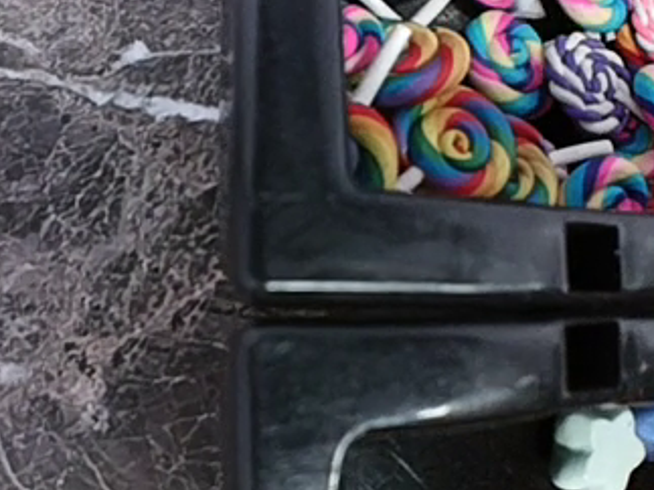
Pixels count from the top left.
Q1. Depth reading at the black plastic tray located at (x=276, y=53) (cm)? Digits only.
A1. 5.9

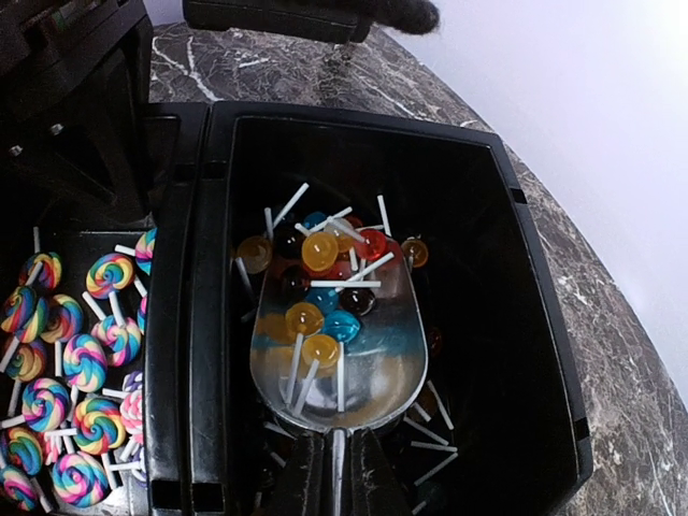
Q2. Depth reading at the scoop located at (x=371, y=371) (cm)? Digits only.
A2. 14.2

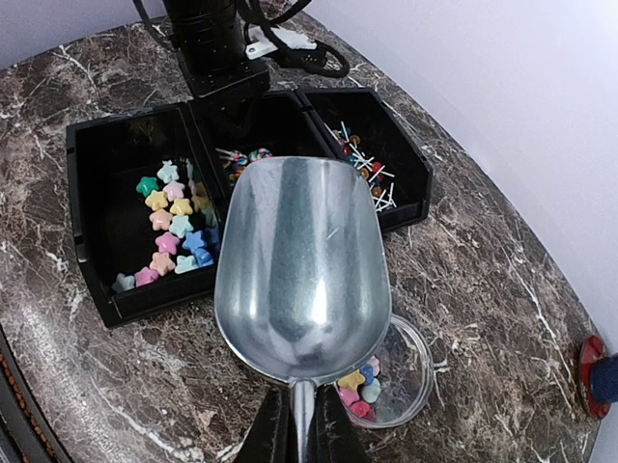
Q3. Depth reading at the black tray located at (x=92, y=289) (cm)? Digits only.
A3. 20.7

